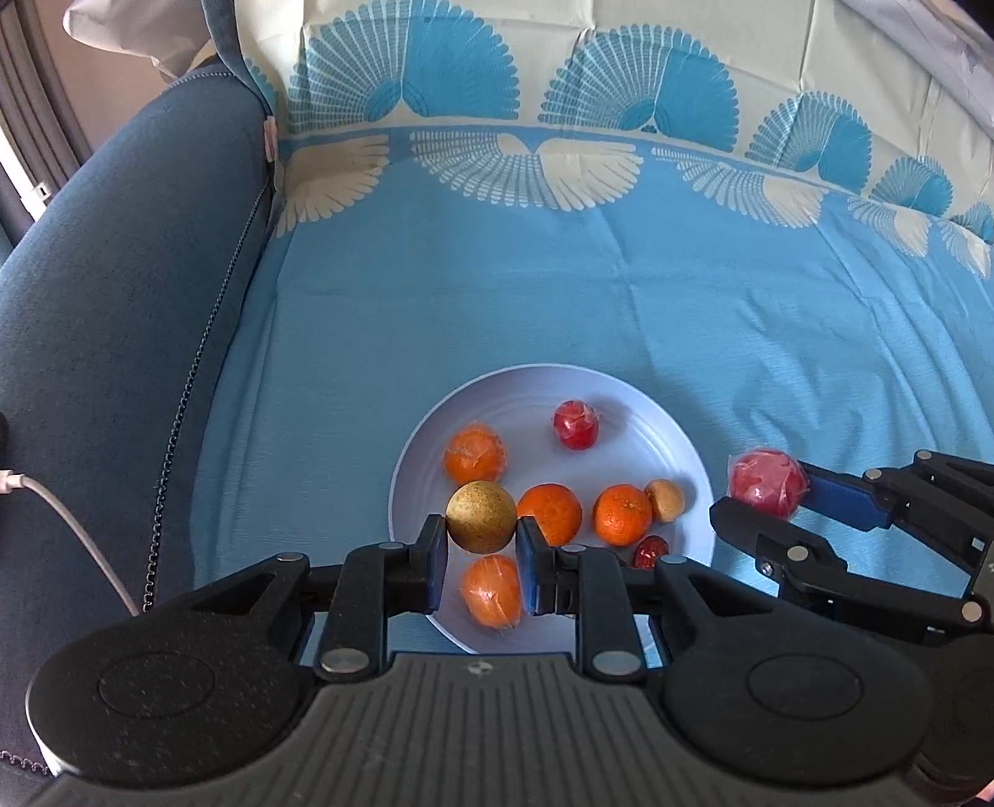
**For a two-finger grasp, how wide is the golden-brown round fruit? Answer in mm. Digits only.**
21

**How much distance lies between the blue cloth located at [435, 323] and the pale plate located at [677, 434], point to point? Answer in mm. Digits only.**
196

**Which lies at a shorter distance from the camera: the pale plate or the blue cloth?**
pale plate

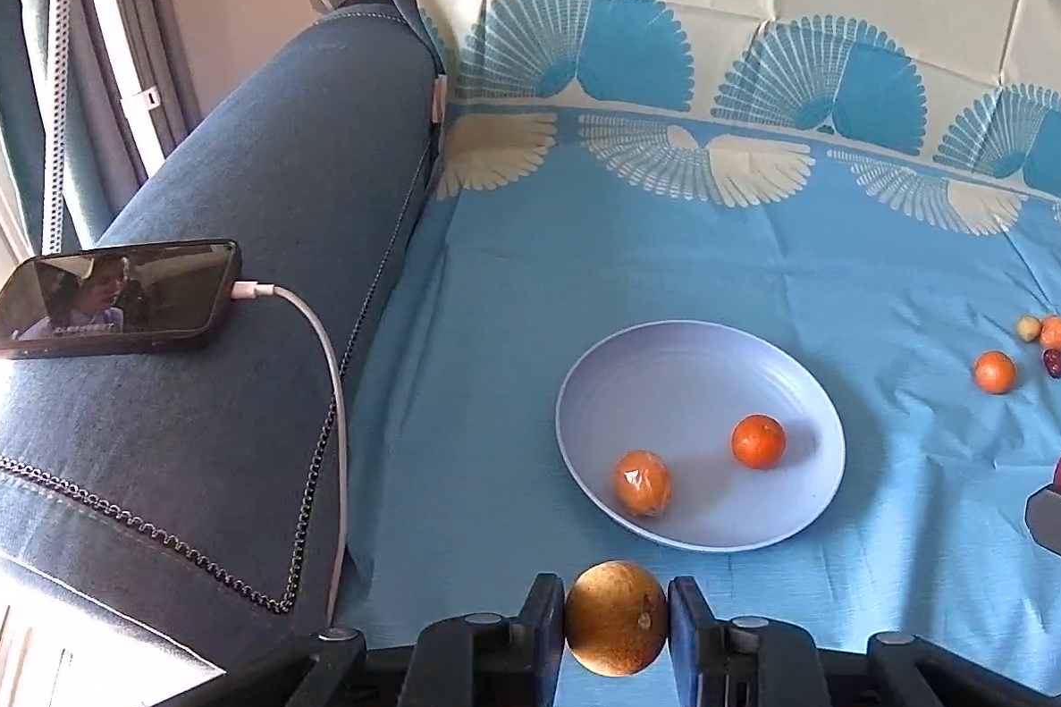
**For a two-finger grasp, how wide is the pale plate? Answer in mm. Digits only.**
197

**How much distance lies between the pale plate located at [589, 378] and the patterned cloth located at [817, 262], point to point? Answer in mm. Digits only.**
280

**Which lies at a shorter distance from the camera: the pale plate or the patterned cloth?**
pale plate

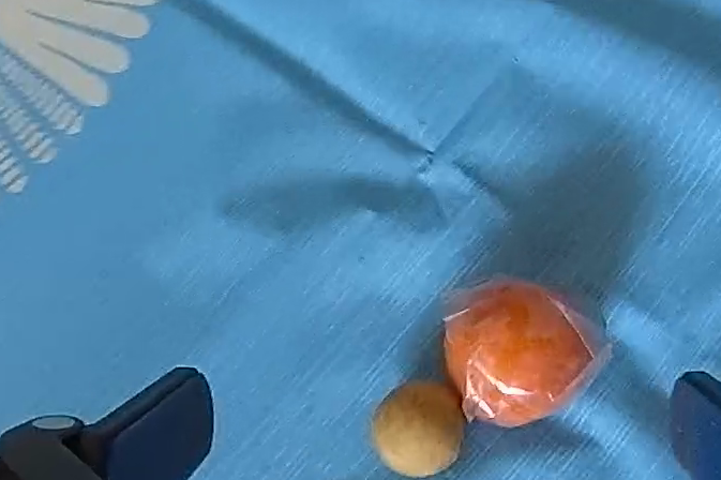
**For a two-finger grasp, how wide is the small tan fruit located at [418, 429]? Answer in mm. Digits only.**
24

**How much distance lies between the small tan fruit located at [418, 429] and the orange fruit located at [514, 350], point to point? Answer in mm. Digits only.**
32

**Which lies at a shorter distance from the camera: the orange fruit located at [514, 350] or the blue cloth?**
orange fruit

